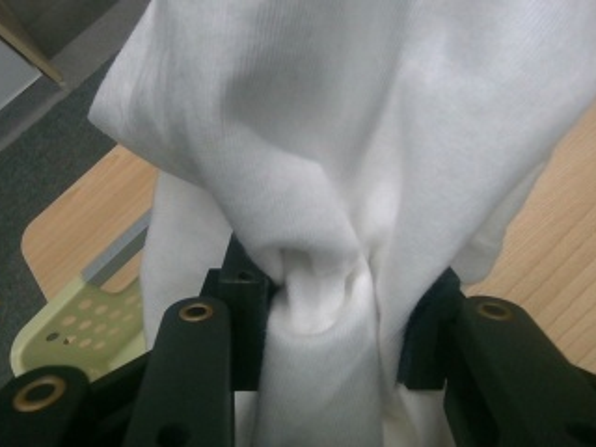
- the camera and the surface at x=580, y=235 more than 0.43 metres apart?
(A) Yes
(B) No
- B
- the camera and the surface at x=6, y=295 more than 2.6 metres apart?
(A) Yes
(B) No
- B
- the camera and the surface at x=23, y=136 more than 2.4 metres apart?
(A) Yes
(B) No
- B
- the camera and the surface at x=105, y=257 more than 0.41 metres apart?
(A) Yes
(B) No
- B
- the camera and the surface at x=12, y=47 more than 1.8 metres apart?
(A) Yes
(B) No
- B
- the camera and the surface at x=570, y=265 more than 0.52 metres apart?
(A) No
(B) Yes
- A
